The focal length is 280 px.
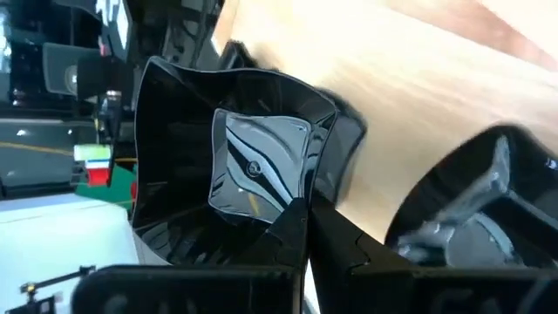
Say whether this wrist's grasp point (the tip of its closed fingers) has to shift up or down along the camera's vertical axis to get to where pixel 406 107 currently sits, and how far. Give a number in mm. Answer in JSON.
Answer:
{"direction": "up", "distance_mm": 47}

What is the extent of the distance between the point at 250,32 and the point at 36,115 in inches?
188.90

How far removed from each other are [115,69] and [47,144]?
2915mm

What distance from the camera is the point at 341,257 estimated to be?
0.210ft

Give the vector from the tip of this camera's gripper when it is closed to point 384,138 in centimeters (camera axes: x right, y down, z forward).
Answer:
(4.9, -3.2, 5.2)

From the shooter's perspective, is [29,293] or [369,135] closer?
[369,135]

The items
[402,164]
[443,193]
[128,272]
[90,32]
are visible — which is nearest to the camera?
[128,272]

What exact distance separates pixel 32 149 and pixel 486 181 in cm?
509.9

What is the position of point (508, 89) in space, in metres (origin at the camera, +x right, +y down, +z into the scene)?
(0.095, -0.029, 0.116)

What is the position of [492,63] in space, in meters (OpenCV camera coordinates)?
(0.091, -0.042, 0.120)

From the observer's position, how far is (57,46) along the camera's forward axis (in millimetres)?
2975

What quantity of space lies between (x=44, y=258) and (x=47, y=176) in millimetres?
1317

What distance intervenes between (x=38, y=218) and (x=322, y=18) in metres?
5.049

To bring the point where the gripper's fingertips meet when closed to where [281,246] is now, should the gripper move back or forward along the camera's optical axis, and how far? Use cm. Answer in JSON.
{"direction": "back", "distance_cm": 4.4}

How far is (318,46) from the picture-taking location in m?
0.195

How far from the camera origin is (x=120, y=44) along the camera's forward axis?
5.678ft

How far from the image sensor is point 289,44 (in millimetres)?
218

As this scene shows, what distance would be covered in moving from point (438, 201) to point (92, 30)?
13.054ft

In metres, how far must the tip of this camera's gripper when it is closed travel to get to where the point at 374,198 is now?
0.074

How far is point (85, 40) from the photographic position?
10.242ft

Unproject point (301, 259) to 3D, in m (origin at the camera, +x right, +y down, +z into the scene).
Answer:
(0.004, 0.021, 0.061)

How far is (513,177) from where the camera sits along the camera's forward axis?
0.096 meters

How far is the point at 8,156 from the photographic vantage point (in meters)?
3.692

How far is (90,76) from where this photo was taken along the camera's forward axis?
77.84 inches

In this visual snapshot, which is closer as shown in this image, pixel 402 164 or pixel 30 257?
pixel 402 164

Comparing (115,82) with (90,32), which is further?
(90,32)

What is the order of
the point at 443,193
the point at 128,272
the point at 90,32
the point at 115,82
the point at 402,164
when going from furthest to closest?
the point at 90,32
the point at 115,82
the point at 402,164
the point at 443,193
the point at 128,272
